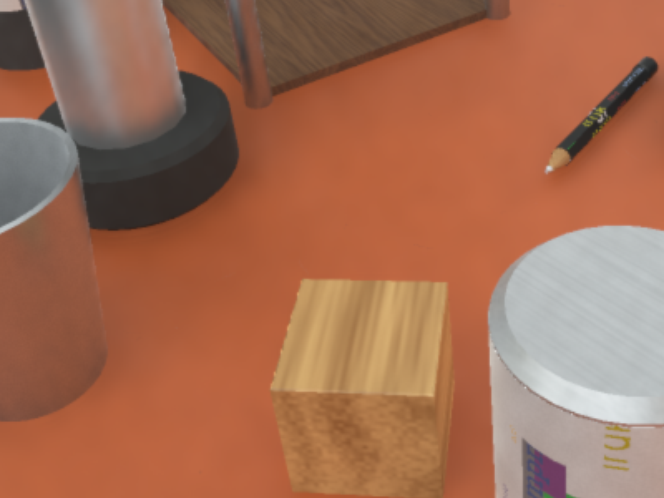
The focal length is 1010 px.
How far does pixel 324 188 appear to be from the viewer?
0.49 meters

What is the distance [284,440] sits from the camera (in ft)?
1.12

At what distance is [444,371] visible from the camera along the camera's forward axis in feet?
1.14

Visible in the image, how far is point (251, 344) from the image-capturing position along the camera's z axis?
419 mm

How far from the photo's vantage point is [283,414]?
334 mm

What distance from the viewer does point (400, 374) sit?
1.066 feet

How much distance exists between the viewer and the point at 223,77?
590 mm

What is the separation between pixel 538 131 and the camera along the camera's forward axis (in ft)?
1.67
